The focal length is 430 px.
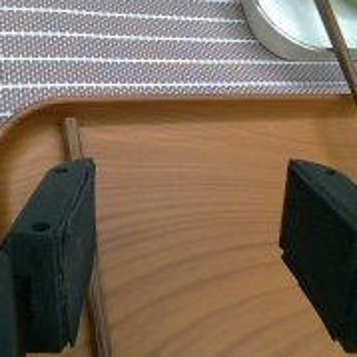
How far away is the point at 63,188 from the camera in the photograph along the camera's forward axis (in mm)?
91

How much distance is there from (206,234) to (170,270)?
0.85 inches

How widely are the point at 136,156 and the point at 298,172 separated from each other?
8.5 centimetres

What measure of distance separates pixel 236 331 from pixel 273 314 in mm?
18

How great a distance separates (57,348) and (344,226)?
5.9 centimetres

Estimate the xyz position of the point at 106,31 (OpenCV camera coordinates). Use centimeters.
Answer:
(-3.3, -6.7, 19.8)

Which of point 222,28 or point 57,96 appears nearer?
point 57,96

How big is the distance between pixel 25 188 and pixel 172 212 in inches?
2.22

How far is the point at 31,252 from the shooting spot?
75 mm

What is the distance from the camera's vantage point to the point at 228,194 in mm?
183

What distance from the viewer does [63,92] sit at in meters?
0.178

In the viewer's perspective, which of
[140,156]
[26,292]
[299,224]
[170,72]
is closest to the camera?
[26,292]

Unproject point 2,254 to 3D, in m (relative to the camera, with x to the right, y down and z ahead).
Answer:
(-0.031, 0.013, 0.074)

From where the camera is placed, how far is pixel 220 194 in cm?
18.2

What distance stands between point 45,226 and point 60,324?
1.9 cm

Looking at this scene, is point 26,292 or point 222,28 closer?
point 26,292

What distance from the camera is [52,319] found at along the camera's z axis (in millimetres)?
78

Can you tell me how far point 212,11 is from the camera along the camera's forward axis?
0.225 meters

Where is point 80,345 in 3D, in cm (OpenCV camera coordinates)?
(-3.3, 5.6, 14.1)

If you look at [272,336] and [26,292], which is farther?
[272,336]

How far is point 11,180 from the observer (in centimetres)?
15.4

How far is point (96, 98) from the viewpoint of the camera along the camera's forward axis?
166 millimetres

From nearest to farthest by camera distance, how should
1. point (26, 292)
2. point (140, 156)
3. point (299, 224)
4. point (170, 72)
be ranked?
point (26, 292) < point (299, 224) < point (140, 156) < point (170, 72)
